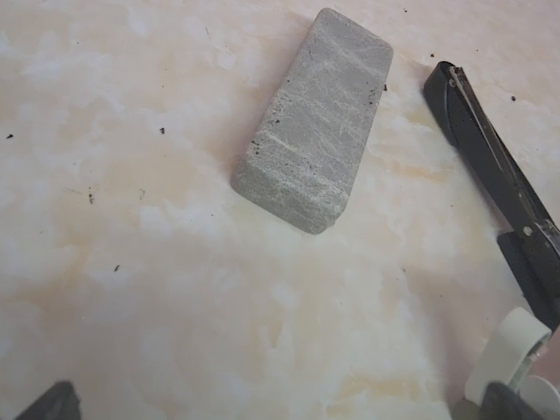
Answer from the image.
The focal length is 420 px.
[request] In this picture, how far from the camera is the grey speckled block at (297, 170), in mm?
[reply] 235
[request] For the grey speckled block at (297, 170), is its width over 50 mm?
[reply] yes
